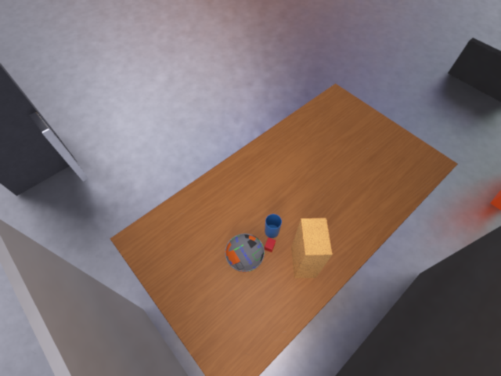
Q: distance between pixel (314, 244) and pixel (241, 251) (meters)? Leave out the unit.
0.291
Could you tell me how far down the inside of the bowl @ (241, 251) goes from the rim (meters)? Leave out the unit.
0.033
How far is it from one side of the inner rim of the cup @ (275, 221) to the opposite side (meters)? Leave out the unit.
0.049
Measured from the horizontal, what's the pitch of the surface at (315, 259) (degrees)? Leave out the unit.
90
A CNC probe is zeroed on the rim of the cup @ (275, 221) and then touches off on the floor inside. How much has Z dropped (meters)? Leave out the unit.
0.076
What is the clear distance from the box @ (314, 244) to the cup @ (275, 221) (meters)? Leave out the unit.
0.057
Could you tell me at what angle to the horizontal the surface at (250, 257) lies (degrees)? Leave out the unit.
1
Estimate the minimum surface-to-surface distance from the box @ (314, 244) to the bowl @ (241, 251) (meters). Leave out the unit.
0.090
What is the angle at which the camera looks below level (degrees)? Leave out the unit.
59
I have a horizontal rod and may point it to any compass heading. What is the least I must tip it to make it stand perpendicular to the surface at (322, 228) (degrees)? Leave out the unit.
90
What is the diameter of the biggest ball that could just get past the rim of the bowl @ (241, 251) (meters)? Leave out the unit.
0.118
